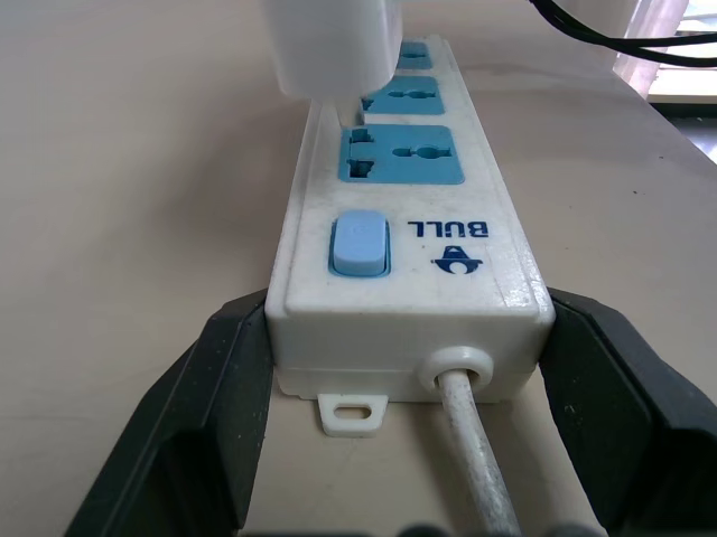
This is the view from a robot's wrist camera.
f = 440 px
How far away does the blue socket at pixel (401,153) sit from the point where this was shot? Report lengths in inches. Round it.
~5 in
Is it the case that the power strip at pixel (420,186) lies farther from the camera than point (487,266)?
yes
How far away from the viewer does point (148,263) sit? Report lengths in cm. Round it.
~13 cm
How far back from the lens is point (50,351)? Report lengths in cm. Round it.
~11 cm
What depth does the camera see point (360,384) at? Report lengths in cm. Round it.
~10 cm
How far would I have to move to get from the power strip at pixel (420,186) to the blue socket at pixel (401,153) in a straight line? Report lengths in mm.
~20 mm
